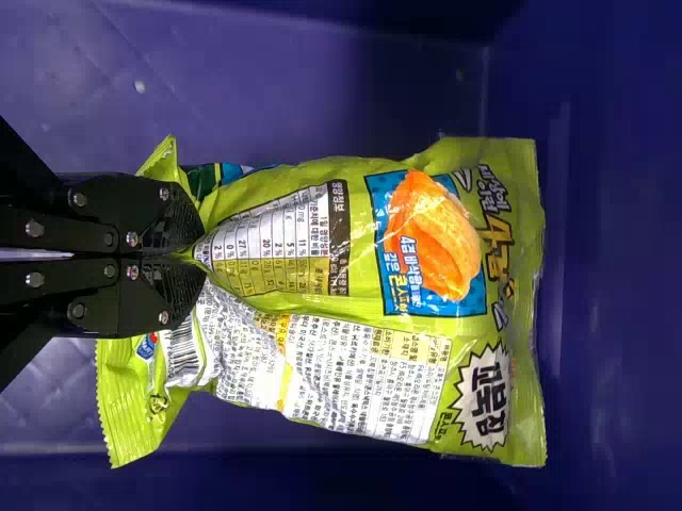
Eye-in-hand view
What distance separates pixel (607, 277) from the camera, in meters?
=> Somewhere near 0.191 m.
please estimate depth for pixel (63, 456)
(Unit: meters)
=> The camera is 0.222 m from pixel (63, 456).
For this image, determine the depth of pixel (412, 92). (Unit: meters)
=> Its depth is about 0.257 m.
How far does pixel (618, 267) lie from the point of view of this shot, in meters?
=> Maybe 0.186 m.
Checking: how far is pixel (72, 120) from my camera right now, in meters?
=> Roughly 0.220 m from the viewpoint.
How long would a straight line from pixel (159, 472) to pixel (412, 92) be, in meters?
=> I get 0.258 m.
